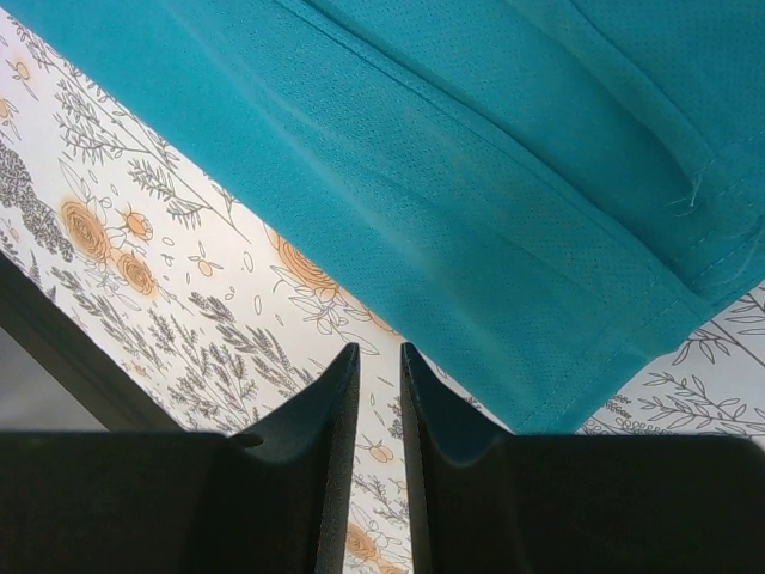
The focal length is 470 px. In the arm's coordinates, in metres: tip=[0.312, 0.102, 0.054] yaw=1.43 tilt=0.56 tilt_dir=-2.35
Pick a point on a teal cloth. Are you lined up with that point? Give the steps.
Teal cloth: pixel (527, 176)
Where the gripper would land: (421, 301)
Offset right in the picture ≈ 0.031 m
Offset up in the picture ≈ 0.051 m
Picture right, in the arm's axes = (cos(yaw), sin(yaw)) = (cos(1.43), sin(1.43)) = (0.140, 0.990)
Picture up, in the arm's axes = (-sin(yaw), cos(yaw)) = (-0.990, 0.140)
Move = offset right · picture right + offset up · picture up = 0.031 · (0.140, 0.990) + 0.051 · (-0.990, 0.140) = (-0.046, 0.038) m
New position = tip + move = (0.312, 0.102) + (-0.046, 0.038) = (0.266, 0.140) m
Distance to move = √((-0.046)² + 0.038²) = 0.060 m
Lined up (within 0.02 m)? 0.060 ≥ 0.02, so no
